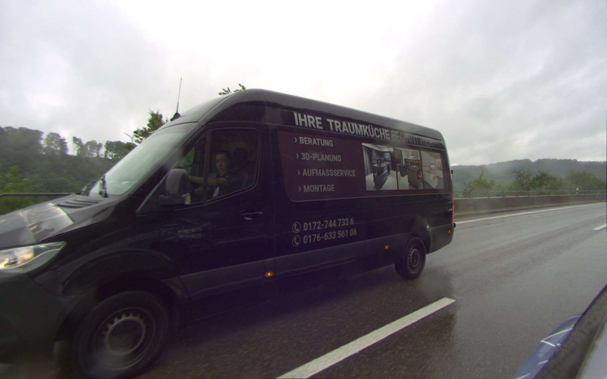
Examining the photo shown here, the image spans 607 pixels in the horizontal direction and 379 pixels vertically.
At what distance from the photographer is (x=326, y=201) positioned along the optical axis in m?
3.76

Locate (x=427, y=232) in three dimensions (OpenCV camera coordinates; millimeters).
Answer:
(2304, 812, 5657)

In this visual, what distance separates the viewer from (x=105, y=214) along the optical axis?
2546 mm

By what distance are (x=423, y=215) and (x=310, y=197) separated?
2.46 m

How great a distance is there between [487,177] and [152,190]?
57.0m

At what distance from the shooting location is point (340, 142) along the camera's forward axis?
4112mm

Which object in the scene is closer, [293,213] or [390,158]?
[293,213]

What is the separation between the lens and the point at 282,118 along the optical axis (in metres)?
3.35

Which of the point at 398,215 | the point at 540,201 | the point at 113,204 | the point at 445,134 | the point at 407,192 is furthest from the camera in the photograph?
the point at 540,201

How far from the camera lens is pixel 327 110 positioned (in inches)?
151

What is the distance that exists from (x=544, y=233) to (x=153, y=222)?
38.7 ft

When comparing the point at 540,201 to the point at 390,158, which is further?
the point at 540,201

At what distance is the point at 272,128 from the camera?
3.41 m

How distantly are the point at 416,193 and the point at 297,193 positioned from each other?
248 cm

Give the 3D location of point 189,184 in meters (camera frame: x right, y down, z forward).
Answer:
(-0.92, -0.01, 2.62)

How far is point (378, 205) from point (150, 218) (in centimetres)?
302

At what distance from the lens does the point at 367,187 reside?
14.3ft

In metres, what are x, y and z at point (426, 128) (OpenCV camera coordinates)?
(2.27, -0.99, 5.61)

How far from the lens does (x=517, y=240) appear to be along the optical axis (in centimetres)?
892

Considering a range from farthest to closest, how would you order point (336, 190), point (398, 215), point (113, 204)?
point (398, 215), point (336, 190), point (113, 204)

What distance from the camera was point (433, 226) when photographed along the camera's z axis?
5.53 meters

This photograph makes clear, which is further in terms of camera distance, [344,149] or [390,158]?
[390,158]

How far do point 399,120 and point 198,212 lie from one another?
143 inches
